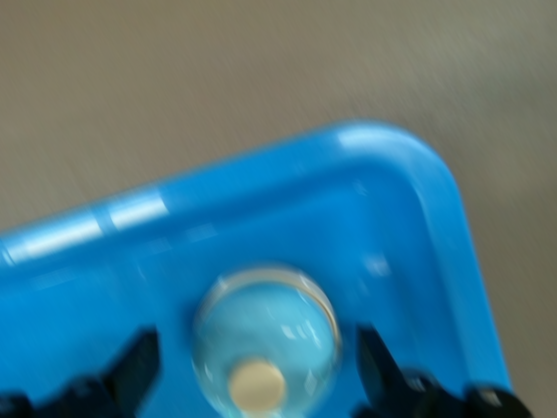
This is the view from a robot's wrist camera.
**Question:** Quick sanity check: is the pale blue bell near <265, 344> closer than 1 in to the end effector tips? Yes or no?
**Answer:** No.

